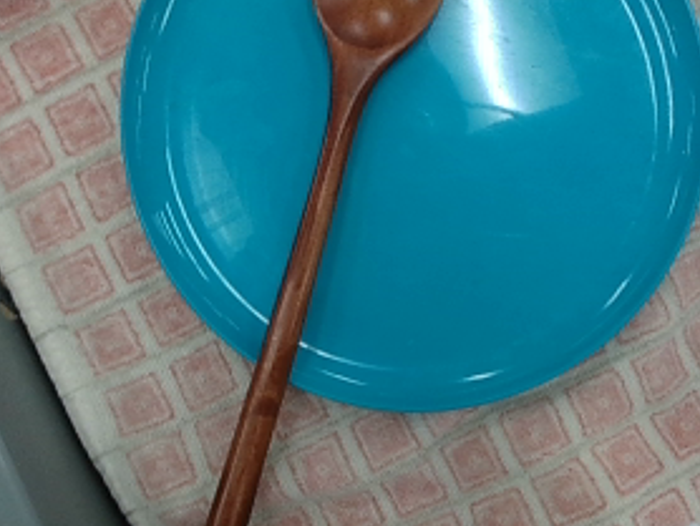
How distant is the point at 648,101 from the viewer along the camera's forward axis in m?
0.24

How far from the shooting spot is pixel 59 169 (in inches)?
9.90

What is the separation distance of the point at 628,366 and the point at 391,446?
0.259 ft

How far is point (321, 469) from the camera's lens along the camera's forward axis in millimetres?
248

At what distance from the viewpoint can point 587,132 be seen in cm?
23.8

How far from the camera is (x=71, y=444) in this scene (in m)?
0.26

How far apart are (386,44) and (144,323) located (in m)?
0.12

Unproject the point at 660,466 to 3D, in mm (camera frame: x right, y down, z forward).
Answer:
(97, 64, 240)

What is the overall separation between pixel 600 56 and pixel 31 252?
0.624 feet

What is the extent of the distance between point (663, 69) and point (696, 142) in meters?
0.03

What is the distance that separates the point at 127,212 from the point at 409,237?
0.09m

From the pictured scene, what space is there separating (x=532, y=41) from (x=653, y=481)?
14.2cm

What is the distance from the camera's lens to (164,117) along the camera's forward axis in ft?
0.79

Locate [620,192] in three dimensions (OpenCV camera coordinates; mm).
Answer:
(84, -22, 237)

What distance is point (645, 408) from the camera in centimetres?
24.3

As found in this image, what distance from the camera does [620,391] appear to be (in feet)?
0.79

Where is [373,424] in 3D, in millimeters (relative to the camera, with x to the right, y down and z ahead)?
(8, 52, 248)

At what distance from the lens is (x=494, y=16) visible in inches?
9.38
